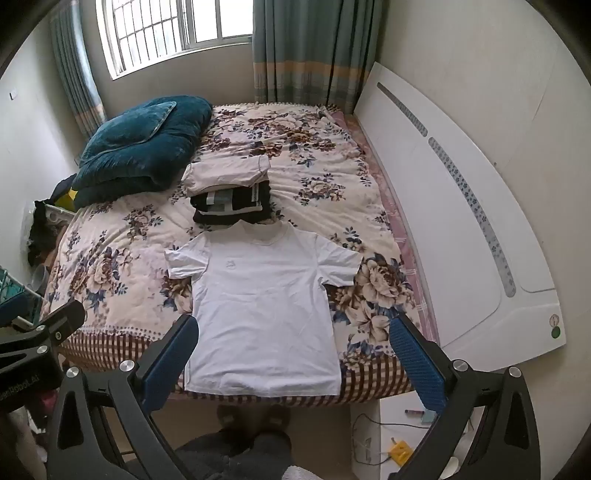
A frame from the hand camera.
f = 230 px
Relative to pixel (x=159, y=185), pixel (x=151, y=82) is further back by 34.8 centimeters.
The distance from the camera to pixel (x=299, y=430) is 82.1 centimeters.
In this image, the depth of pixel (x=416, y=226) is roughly 83.7 centimeters.
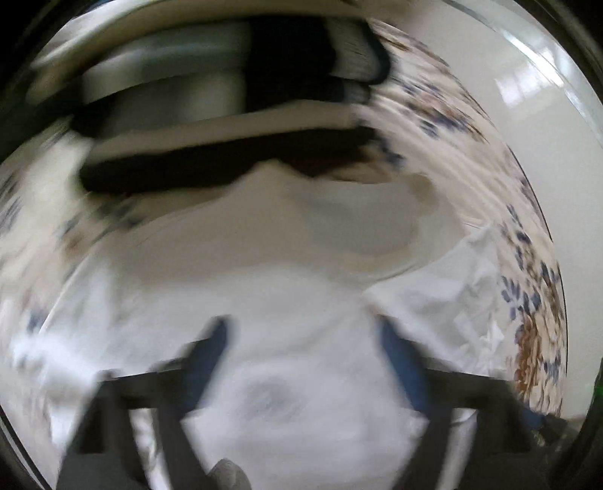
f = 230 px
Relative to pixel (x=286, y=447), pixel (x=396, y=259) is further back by 6.8 centimeters.
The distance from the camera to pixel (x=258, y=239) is 18.0 centimeters.
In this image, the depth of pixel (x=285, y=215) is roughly 18.8 centimeters.
